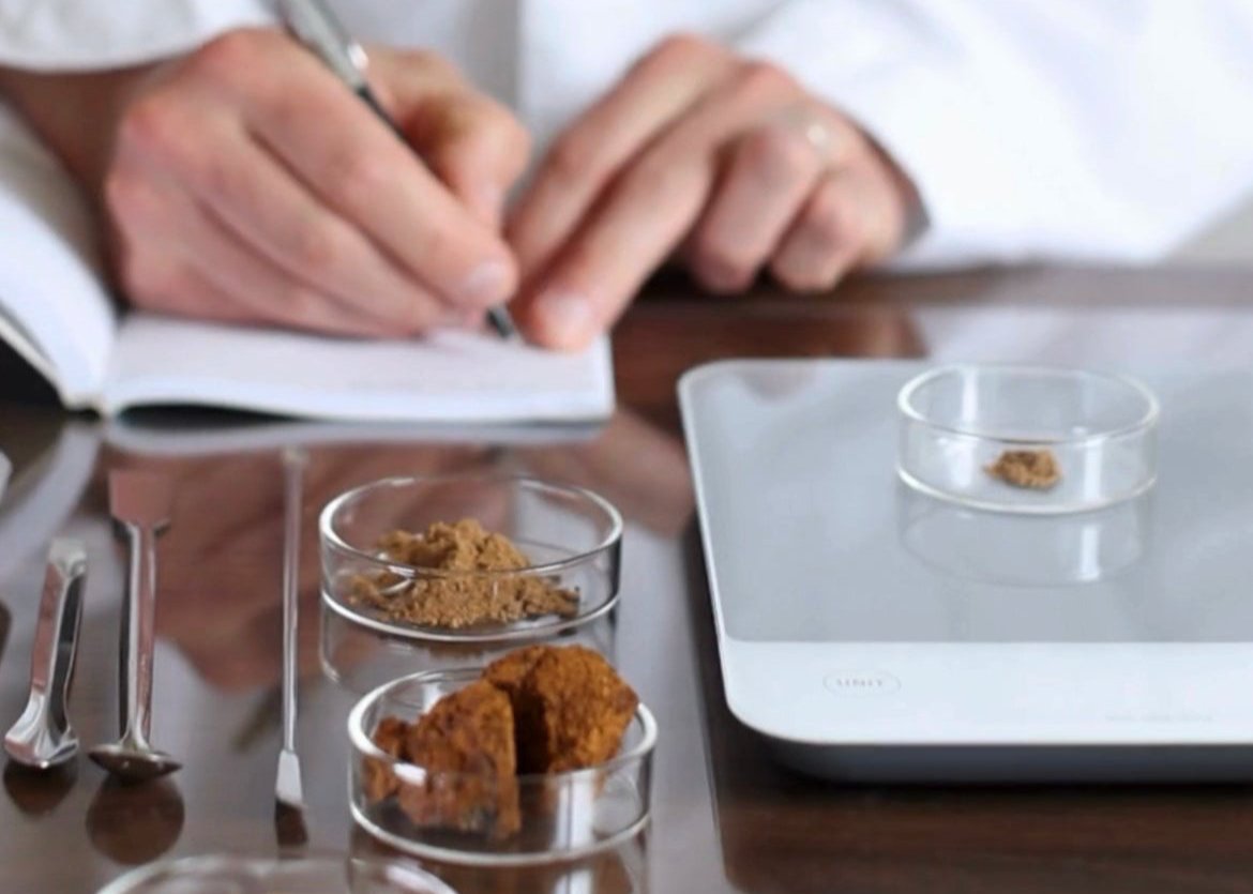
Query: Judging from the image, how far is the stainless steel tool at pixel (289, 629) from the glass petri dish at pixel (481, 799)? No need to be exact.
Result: I get 11 centimetres.
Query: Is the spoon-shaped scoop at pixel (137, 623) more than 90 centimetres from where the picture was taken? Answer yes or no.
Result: No
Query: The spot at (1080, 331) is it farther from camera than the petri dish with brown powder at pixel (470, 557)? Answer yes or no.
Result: Yes
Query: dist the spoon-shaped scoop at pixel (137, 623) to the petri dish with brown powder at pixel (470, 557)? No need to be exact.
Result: Around 8 centimetres.
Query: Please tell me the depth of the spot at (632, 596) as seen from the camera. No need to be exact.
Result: Its depth is about 70 centimetres.
